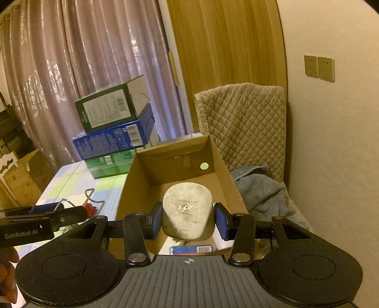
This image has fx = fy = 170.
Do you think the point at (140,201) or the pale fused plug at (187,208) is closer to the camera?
The pale fused plug at (187,208)
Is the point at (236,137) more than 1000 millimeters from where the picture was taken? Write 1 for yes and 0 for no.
0
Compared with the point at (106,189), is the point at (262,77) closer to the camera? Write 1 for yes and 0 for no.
0
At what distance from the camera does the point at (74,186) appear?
Around 637 millimeters
